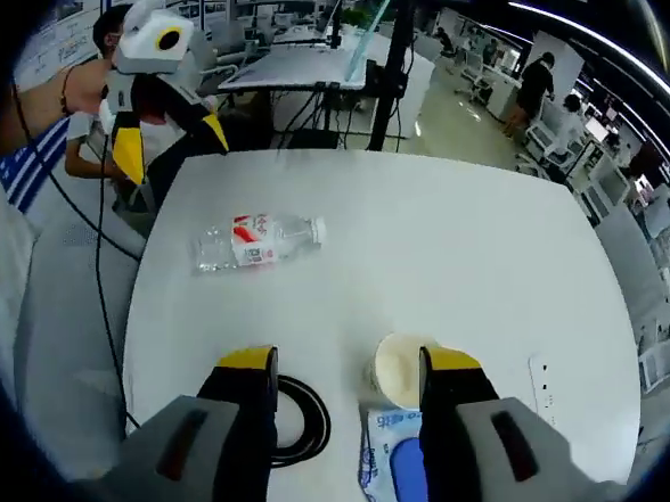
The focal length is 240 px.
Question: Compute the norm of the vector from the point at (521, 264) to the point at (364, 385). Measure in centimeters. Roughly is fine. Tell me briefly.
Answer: Somewhere around 34 centimeters.

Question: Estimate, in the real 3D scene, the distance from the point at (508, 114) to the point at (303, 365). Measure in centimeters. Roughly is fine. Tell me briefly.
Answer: Best guess: 418 centimeters.

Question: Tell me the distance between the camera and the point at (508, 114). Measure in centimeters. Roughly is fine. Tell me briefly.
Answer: I'd estimate 252 centimeters.

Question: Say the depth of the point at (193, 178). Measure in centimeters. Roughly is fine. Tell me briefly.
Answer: Its depth is about 38 centimeters.

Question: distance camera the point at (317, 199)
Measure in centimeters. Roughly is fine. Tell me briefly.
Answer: The camera is 37 centimeters from the point at (317, 199).

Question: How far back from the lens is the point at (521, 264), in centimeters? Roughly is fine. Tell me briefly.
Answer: The camera is 34 centimeters from the point at (521, 264).

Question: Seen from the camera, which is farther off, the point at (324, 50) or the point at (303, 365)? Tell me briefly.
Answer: The point at (324, 50) sits farther back.

